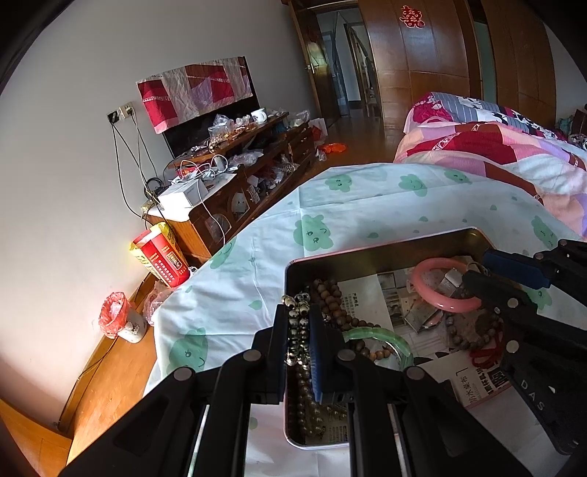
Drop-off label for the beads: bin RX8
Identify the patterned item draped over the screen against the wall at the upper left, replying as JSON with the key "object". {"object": "cloth"}
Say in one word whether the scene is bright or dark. Bright
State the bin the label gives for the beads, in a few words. Bin RX8
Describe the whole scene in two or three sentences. A black gripper reaches over a dark-rimmed box of beads, bangles and other small items, which rests on a white cloth with a green floral pattern. Behind it, a cluttered wooden cabinet stands along a pale wall beneath a screen partly covered by a cloth. Patterned bedding, wooden doors and an open doorway are visible at the back of the room.
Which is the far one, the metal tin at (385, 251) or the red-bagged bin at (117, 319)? I think the red-bagged bin.
